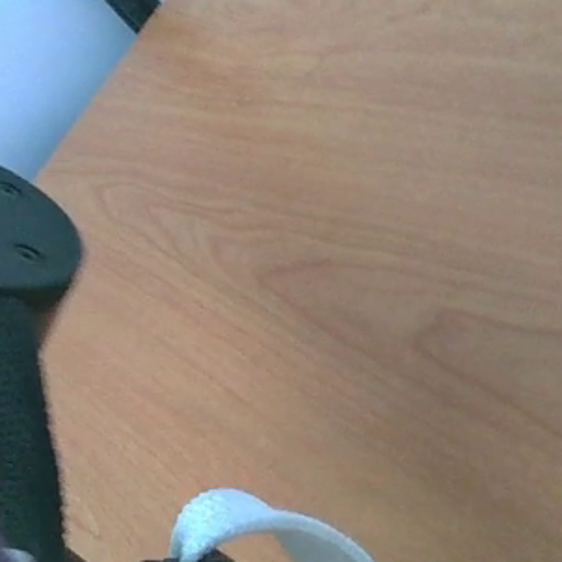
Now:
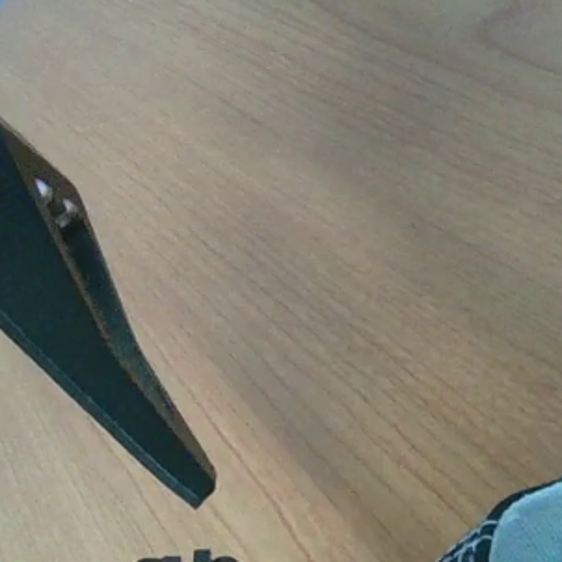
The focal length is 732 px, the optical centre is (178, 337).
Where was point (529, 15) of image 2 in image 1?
[452, 333]
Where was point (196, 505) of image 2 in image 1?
moved
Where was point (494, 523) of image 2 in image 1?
out of view
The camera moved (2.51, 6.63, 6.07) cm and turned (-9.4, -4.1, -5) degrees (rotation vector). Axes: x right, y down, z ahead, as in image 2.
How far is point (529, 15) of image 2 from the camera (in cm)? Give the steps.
Match in image 1: (452, 333)
Lens distortion: small
With the camera's turn undone = (452, 333) rotated by (9.4, 4.1, 5) degrees = (522, 237)
Shift in y = 237 - 15 = 222 px
Pixels from centre = 237 - 337 = -100 px
Depth = (focal length * move down - pixels from centre * move ahead) / shift = (732 * 6.63 - (-100) * 6.07) / 222 = (4853.16 - (-607)) / 222 = 5460.16 / 222 = 24.6 cm
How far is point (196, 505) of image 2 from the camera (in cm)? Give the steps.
Match in image 1: it moved, so can't triangulate
Estimated depth ≈ 13.6 cm
